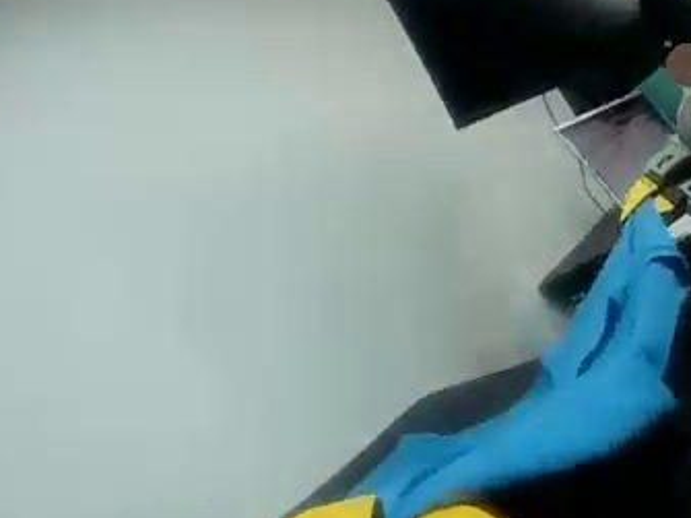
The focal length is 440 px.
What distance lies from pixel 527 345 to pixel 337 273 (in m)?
0.68

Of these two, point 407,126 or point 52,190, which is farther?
point 407,126

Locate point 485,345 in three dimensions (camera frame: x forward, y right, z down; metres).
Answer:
(1.191, 0.402, 0.246)

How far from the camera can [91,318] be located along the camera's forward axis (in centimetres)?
72.8

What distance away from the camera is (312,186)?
1.11m

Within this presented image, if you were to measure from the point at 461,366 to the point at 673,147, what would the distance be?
2.875 feet

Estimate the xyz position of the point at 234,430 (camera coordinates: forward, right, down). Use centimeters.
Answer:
(77.6, -22.0, 32.4)

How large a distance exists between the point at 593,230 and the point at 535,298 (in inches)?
26.39

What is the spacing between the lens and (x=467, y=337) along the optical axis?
1.17 meters

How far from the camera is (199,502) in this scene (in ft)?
2.24

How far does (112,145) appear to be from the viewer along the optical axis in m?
0.89

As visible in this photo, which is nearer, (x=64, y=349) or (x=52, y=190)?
(x=64, y=349)

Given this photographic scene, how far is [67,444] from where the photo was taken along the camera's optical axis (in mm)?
609

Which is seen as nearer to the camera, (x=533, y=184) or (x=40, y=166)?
(x=40, y=166)

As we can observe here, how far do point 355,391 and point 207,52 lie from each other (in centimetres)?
101.3

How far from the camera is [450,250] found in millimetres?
1271

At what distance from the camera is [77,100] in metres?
0.88

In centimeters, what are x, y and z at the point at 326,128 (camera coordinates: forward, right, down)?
(122.7, -5.8, -37.6)

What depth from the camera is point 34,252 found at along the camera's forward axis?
0.71 m

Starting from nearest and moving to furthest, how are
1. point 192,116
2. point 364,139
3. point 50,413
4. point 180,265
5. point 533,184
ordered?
point 50,413
point 180,265
point 192,116
point 364,139
point 533,184

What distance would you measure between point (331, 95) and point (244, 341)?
815mm

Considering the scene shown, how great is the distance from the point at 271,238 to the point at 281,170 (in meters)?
0.20

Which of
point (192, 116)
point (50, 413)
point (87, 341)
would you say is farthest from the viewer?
point (192, 116)
